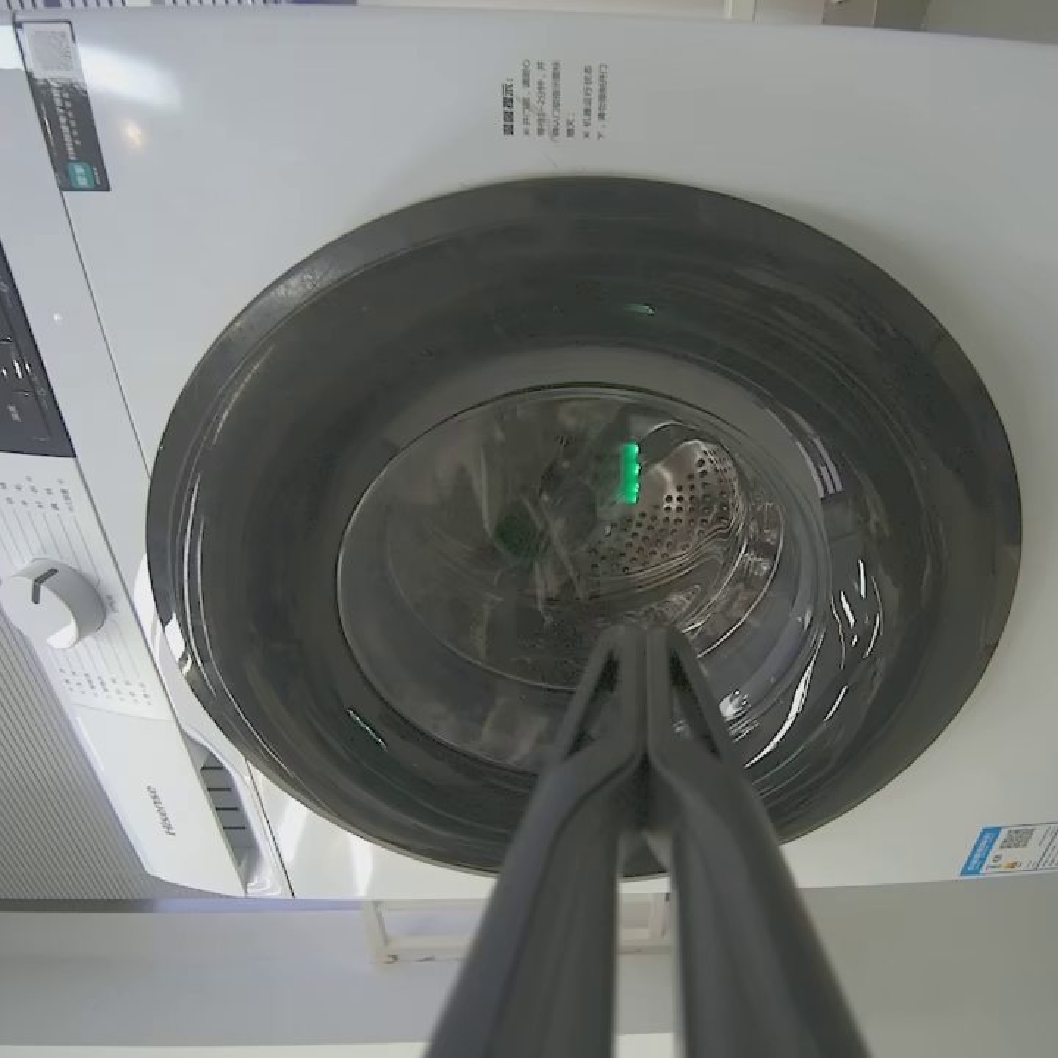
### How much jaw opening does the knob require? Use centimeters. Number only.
5.0

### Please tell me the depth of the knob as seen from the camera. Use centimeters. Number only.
39.7

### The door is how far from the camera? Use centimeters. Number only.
45.1

